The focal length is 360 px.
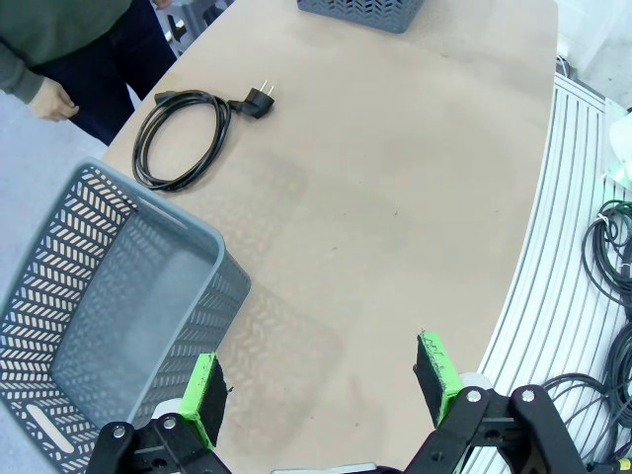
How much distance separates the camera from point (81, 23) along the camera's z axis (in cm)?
52.6

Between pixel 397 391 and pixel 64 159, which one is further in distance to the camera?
pixel 64 159

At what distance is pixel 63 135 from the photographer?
62.60 inches

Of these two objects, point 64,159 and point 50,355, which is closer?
point 50,355

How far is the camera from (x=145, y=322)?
1.305ft

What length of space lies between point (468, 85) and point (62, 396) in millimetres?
726

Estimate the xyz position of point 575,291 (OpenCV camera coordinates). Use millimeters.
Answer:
(453, 87, 504)

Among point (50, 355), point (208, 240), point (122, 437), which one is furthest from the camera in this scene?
point (50, 355)

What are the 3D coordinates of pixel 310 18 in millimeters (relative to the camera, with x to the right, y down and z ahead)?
(-8, -383, 531)

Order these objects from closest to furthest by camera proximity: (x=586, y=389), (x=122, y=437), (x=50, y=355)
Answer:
1. (x=122, y=437)
2. (x=50, y=355)
3. (x=586, y=389)

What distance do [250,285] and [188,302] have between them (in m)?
0.080

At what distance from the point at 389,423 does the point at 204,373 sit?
0.302m

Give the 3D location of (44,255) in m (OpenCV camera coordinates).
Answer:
(-0.309, 0.015, 0.327)

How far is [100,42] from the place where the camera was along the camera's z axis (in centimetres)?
61.5

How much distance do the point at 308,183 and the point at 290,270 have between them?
4.34 inches

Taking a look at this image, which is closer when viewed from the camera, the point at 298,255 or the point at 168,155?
the point at 298,255

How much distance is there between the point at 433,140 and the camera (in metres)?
0.440

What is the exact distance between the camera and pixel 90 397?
372 mm

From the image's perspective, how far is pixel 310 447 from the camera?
1.136ft

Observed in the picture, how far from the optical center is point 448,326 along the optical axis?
37.3 cm

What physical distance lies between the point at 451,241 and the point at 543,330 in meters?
0.277

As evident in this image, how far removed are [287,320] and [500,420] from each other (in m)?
0.320

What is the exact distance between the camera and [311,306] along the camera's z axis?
39.2 centimetres
